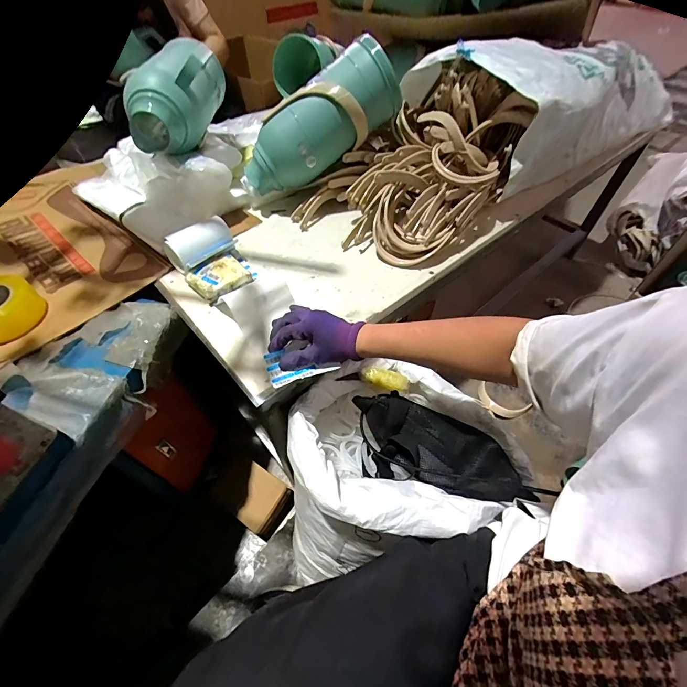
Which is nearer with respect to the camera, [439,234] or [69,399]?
[69,399]

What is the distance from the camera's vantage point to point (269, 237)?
75.9 cm

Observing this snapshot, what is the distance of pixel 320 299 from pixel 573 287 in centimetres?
156.8

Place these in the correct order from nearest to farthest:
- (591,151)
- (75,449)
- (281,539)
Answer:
(75,449)
(281,539)
(591,151)

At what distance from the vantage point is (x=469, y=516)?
48.3 centimetres

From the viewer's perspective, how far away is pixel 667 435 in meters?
0.197

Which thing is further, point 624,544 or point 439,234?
point 439,234

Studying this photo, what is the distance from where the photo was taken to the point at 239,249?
28.63 inches

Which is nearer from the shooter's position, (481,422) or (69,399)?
(69,399)

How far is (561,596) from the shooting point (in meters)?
0.214

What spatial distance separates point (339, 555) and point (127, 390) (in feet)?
1.509

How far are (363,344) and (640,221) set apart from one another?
1.597 metres

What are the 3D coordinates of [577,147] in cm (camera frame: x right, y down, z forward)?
(57.4, -48.2, 82.6)

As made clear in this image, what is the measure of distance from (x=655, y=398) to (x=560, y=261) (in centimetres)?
169.7

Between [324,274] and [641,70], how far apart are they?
0.949 meters

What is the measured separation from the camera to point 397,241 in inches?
26.74

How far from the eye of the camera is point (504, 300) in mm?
1755

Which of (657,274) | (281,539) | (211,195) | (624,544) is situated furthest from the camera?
(657,274)

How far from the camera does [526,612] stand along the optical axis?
0.818ft

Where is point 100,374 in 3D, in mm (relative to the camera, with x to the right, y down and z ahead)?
(-384, 49, 532)

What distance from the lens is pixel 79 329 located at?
0.588 metres

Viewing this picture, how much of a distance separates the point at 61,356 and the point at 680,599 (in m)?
0.746

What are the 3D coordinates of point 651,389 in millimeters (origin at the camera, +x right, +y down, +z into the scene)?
(197, 29, 215)
